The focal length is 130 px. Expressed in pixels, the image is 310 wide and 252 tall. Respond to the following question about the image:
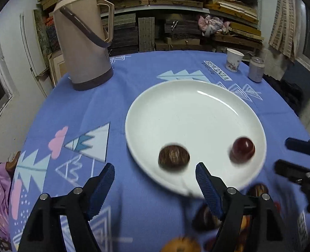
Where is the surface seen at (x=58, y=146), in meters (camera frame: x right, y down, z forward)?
(-0.211, 0.044, 0.223)

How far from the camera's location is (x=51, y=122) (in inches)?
10.78

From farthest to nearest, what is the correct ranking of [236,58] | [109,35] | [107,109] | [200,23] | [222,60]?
[200,23] > [222,60] > [236,58] > [109,35] > [107,109]

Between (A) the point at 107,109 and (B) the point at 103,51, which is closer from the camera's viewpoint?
(A) the point at 107,109

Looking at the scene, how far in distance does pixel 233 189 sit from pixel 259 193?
125 millimetres

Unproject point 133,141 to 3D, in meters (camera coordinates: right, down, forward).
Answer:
(-0.031, 0.023, 0.188)

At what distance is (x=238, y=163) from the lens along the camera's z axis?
0.573 feet

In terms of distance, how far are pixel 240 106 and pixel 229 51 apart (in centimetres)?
29.2

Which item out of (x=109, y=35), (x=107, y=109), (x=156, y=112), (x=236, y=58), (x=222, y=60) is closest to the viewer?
(x=156, y=112)

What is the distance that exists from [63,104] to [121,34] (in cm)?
110.4

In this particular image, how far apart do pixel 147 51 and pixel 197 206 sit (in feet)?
4.64

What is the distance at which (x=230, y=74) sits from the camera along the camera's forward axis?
397 millimetres

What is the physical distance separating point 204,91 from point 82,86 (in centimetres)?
36.3

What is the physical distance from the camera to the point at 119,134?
0.24 metres

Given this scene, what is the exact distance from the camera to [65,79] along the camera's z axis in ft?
1.46

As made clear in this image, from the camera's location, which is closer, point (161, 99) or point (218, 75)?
point (161, 99)

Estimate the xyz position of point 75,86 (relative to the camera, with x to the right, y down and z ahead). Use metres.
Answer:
(-0.273, -0.139, 0.372)

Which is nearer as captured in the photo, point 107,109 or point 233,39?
point 107,109

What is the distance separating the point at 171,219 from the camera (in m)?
0.14

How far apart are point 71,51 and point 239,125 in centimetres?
47.1

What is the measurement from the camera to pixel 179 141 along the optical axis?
216 millimetres

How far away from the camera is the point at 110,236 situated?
0.12 m

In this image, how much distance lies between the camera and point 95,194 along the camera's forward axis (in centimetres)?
7.1
